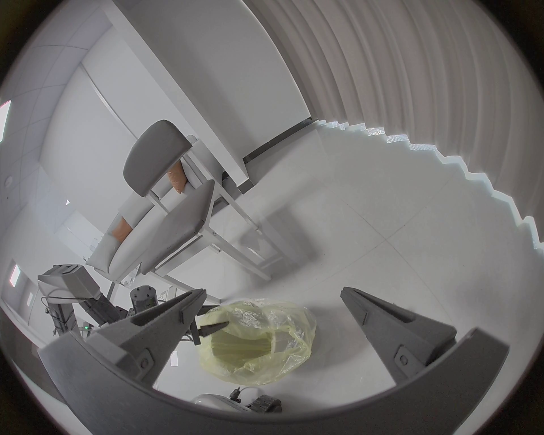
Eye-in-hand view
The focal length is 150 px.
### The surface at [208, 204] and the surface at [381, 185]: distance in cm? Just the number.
82.1

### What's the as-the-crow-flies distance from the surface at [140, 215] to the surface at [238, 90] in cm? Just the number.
200.7

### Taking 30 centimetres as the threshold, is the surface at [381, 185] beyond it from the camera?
yep

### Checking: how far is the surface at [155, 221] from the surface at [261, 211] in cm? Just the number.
110.3

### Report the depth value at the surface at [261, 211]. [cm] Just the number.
104.0

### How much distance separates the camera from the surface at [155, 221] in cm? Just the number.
123.0

